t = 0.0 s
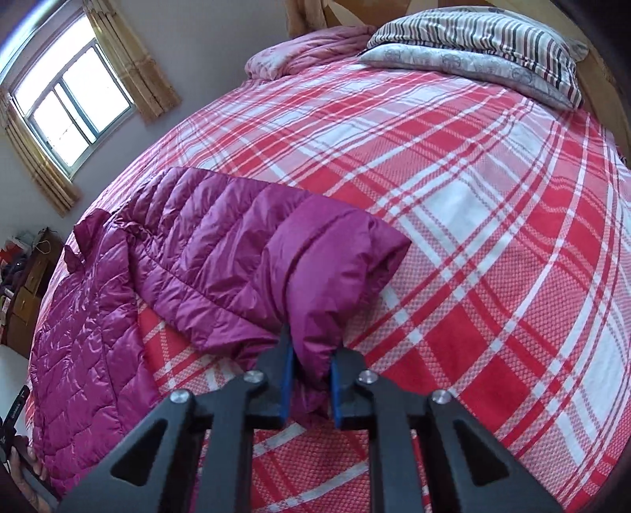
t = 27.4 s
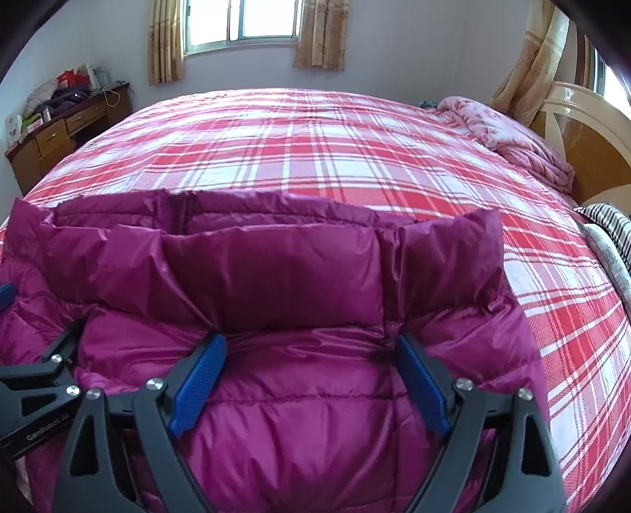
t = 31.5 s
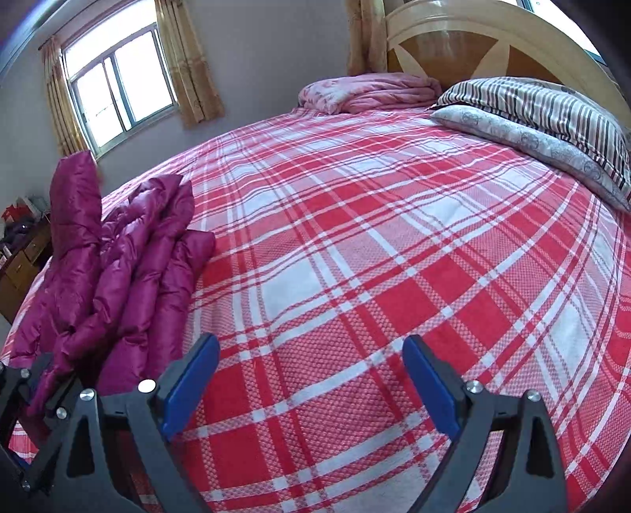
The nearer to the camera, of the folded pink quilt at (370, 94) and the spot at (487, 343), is the spot at (487, 343).
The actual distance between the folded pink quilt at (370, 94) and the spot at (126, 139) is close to 210.2 cm.
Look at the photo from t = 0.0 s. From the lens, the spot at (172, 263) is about 19.3 cm away.
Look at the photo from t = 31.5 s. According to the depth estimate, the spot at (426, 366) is 7.9 cm from the camera.
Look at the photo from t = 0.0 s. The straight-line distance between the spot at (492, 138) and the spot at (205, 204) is 30.8 cm.
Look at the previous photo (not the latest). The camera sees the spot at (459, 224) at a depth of 11.8 cm.
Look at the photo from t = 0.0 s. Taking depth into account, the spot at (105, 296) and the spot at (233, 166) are 23.6 cm apart.
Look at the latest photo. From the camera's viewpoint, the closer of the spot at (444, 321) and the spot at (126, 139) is the spot at (444, 321).
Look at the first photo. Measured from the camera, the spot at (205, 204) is 20.1 cm away.
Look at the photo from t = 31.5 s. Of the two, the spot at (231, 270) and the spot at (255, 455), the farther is the spot at (231, 270).
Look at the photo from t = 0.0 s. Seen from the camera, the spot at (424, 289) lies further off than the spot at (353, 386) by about 5.7 cm.
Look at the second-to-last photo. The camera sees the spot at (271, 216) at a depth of 14.3 cm.
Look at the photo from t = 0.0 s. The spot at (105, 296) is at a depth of 18.6 cm.
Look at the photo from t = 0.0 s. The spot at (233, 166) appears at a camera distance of 30.6 cm.
